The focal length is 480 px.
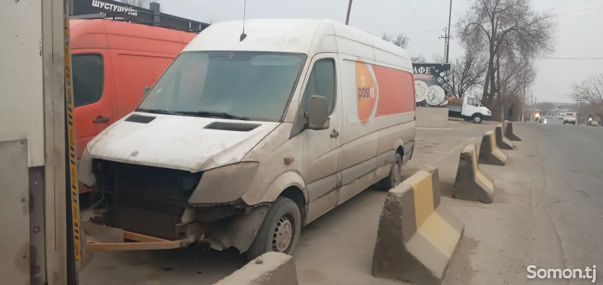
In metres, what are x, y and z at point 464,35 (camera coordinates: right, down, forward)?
(14.51, -9.50, 42.62)

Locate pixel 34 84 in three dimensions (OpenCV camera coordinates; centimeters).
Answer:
(-166, -36, 298)

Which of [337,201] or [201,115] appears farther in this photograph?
[337,201]

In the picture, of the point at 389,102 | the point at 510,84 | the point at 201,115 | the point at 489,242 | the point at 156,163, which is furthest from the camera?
the point at 510,84

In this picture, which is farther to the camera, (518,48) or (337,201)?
(518,48)

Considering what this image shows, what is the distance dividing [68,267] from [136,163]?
99 centimetres

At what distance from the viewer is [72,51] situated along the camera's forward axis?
6293 millimetres

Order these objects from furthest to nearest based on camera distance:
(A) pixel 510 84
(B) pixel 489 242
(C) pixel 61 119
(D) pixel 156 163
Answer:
(A) pixel 510 84
(B) pixel 489 242
(D) pixel 156 163
(C) pixel 61 119

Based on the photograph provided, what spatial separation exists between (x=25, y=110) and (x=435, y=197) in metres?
4.26

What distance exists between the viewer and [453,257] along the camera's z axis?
5.10m

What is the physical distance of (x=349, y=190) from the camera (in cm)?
613

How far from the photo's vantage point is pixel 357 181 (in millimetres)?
6312

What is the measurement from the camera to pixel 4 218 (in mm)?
2865

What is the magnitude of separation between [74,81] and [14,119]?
11.7ft

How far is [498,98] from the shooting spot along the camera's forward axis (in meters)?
47.4

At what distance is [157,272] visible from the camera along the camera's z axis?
4.51 metres

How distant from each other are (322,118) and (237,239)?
4.68ft

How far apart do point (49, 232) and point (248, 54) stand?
2.81m

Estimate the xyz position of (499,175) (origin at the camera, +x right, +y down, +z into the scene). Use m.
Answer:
(4.24, 0.70, 10.25)

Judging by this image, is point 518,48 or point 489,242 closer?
point 489,242

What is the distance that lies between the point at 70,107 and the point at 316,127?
227 cm

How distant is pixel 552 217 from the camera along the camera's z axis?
22.6ft

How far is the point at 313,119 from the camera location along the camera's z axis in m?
4.71
